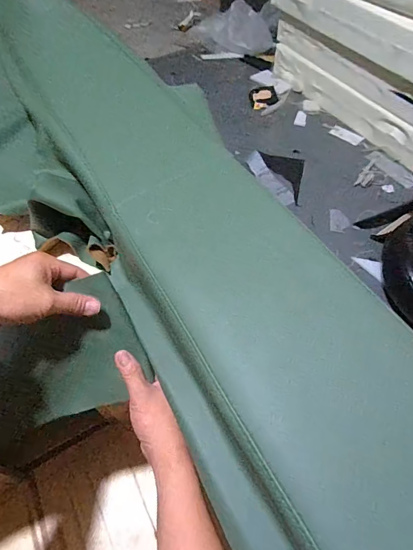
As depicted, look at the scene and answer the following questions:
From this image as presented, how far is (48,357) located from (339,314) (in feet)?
1.12

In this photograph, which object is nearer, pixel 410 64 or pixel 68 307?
pixel 68 307

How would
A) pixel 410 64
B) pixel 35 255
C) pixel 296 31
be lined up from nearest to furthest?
pixel 35 255 → pixel 410 64 → pixel 296 31

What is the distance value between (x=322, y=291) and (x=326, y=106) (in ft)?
3.81

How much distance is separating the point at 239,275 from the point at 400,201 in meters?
0.89

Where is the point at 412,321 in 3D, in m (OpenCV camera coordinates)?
(0.479, 0.108, 0.888)

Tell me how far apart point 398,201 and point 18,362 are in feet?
3.46

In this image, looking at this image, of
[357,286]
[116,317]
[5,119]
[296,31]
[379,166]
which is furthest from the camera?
[296,31]

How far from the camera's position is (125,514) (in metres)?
0.72

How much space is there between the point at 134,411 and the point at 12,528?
1.693 ft

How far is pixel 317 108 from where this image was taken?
1.31 meters

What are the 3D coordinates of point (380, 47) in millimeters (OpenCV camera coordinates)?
(489, -640, 1037)

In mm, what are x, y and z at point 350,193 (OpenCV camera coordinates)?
(430, -244, 1120)

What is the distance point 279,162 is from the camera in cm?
119.2

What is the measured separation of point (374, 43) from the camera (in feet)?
3.42

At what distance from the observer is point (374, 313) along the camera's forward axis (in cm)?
34.7

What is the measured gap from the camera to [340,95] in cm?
126.5

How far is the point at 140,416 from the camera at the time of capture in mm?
427

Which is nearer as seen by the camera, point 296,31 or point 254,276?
point 254,276

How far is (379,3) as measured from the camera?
99.3cm

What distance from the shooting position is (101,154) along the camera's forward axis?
0.49 m

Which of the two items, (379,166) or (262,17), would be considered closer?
(379,166)

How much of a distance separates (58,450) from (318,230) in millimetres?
851
